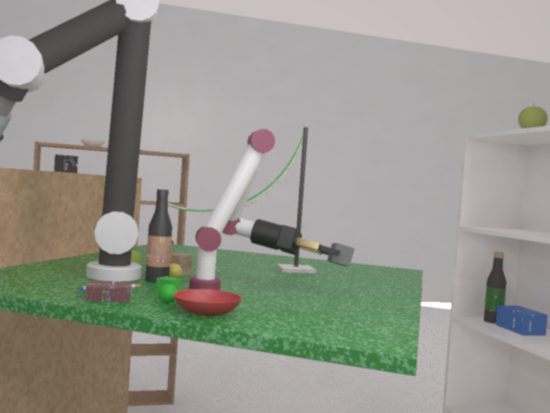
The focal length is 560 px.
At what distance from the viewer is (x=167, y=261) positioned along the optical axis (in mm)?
1391

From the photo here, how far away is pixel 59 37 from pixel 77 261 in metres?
0.680

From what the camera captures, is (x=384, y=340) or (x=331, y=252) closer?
(x=384, y=340)

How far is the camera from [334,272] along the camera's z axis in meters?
1.805

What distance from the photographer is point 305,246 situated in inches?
52.11

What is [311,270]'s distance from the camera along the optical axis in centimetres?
172.4

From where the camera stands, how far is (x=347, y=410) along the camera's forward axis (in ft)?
8.727

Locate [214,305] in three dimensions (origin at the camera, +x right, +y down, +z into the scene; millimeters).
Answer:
(-112, 183, 1037)

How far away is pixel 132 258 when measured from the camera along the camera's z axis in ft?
4.944

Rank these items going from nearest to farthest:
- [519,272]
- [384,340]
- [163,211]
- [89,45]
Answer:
[384,340] → [89,45] → [163,211] → [519,272]

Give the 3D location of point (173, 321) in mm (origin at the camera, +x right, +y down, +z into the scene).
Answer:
(-183, 209, 1013)

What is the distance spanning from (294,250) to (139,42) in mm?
634

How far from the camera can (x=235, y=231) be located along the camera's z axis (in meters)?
1.399

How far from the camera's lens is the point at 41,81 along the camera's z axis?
1245mm

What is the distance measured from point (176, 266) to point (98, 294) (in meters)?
0.338

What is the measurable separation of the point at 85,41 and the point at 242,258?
961 millimetres
